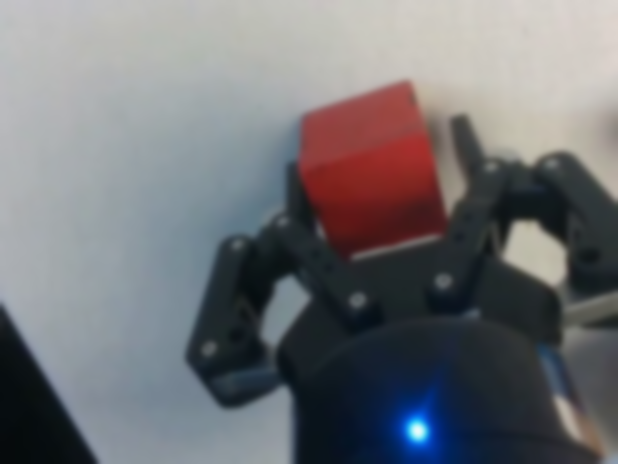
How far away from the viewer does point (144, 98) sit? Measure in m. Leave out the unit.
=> 0.259
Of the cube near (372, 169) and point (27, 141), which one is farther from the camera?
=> point (27, 141)
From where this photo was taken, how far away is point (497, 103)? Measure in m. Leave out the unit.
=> 0.256
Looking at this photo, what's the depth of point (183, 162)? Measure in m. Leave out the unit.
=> 0.278
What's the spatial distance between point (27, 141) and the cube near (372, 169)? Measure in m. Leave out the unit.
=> 0.167
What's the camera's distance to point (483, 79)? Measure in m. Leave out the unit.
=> 0.250
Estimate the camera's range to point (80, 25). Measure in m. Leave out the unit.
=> 0.241
